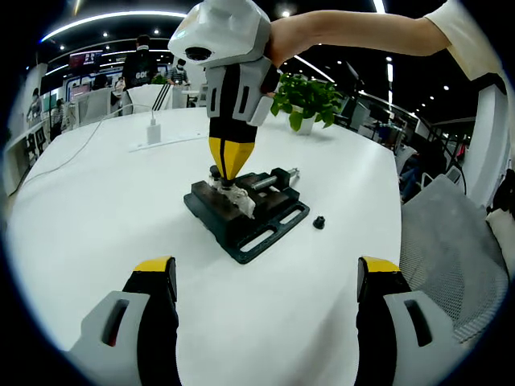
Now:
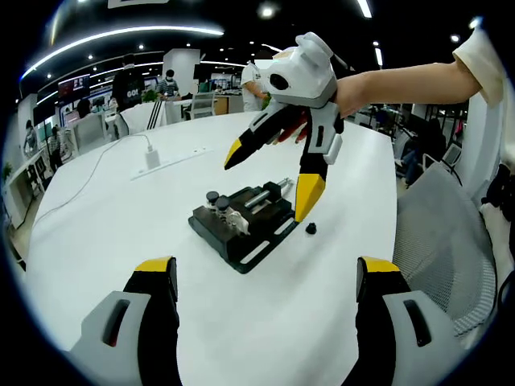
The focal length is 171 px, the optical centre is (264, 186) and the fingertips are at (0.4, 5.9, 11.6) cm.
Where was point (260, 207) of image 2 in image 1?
[265, 193]
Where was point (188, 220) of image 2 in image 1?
[184, 198]
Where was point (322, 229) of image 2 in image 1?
[329, 225]
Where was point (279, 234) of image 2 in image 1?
[285, 224]
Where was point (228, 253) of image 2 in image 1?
[227, 237]
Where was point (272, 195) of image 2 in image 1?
[279, 182]
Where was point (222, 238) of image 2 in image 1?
[222, 218]
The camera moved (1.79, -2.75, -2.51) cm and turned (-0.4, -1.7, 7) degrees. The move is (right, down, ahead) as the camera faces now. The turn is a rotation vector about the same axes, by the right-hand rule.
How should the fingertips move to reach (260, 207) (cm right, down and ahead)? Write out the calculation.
Same point in image 1: (265, 193)
Lens distortion: small
Without the rotation = (265, 193) rotated by (0.4, 1.7, -7) degrees = (271, 191)
Parallax in y = 191 - 207 = -16 px
Pixels from centre = 191 - 186 = 5 px
Depth = (focal length · move down - pixels from centre · move ahead) / parallax = (171 · (-2.75) - 5 · (-2.51)) / (-16) = (-470.25 - (-12.55)) / (-16) = -457.7 / (-16) = 28.6 cm
Right of the camera = (x - centre x) · depth / focal length = (260 - 264) · 28.6 / 171 = -0.7 cm
Down from the camera = (y - centre y) · depth / focal length = (207 - 186) · 28.6 / 171 = 3.5 cm
Offset = (right, down, depth) - fingertips = (-0.7, 3.5, 28.6) - (0.4, 5.9, 11.6) = (-1.1, -2.4, 17.0) cm
Is that point where the fingertips would close? no
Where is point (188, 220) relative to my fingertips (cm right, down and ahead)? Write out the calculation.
Same point in image 1: (184, 198)
Lens distortion: too large to triangulate
Depth ≈ 25.5 cm
Right of the camera ≈ -12.3 cm
Down from the camera ≈ 5.5 cm
Offset = (right, down, depth) - fingertips = (-12.3, 5.5, 25.5) - (0.4, 5.9, 11.6) = (-12.7, -0.4, 13.9) cm
Is that point where the fingertips would close? no
